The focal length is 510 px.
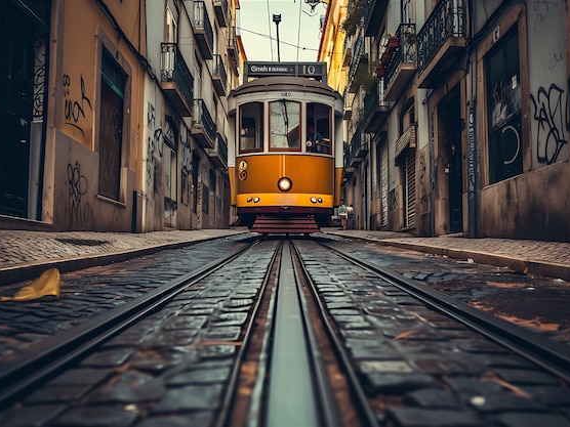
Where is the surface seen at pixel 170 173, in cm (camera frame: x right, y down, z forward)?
(-367, -128, 1653)

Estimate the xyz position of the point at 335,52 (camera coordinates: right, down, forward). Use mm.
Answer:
(3640, -11536, 36653)

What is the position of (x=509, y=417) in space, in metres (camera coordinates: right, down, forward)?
(0.62, 0.57, 1.41)

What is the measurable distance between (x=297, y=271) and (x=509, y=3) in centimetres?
676

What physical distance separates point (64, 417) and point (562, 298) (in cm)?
314

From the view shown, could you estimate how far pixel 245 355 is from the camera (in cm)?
199

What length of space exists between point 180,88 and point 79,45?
751 centimetres

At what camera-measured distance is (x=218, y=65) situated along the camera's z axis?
85.1ft

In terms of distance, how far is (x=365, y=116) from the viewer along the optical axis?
21935 mm

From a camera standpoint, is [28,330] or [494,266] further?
[494,266]

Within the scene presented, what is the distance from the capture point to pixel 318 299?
10.7ft

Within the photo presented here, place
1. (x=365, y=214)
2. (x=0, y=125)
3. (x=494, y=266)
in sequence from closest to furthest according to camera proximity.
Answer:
(x=494, y=266), (x=0, y=125), (x=365, y=214)

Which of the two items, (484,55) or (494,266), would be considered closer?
(494,266)

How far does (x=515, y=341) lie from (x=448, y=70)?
10.9 m

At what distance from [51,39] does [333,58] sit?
3179 centimetres

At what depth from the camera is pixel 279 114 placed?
11427 millimetres

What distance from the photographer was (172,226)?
1656cm

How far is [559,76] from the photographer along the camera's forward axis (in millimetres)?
7023

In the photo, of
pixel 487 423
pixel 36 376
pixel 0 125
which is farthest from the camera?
pixel 0 125

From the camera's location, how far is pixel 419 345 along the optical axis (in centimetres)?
221

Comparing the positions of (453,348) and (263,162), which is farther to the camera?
(263,162)

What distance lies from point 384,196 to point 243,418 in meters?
19.2

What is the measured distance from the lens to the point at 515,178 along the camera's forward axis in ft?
26.5
